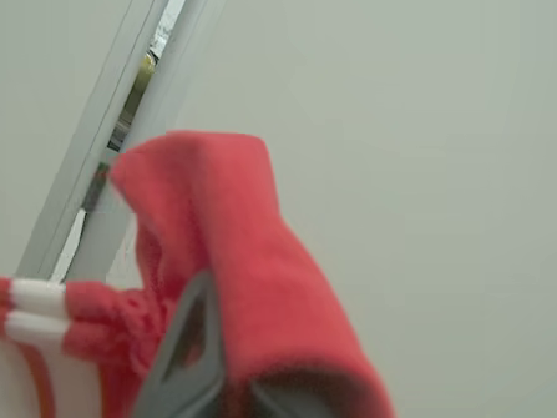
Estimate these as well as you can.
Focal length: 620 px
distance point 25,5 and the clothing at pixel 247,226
The straight-line distance between point 25,5 and the clothing at pixel 247,226 is 51.6 cm.
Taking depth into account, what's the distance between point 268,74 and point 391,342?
In the real scene, point 268,74 and point 391,342 are separated by 34.9 cm, point to point.
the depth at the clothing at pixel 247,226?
The distance from the camera to the clothing at pixel 247,226 is 9.0 cm.
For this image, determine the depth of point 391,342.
The estimated depth of point 391,342 from the camera is 73.8 cm.
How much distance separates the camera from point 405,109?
Point 405,109 sits 70.1 cm from the camera.
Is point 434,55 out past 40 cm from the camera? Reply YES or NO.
YES
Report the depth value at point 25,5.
Point 25,5 sits 52.5 cm from the camera.
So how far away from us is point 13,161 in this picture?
The estimated depth of point 13,161 from the camera is 53.3 cm.
